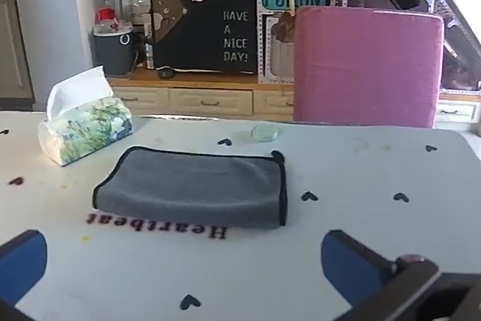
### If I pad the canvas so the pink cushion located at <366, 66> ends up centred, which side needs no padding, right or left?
Left

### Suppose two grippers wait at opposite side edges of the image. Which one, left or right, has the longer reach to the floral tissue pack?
Right

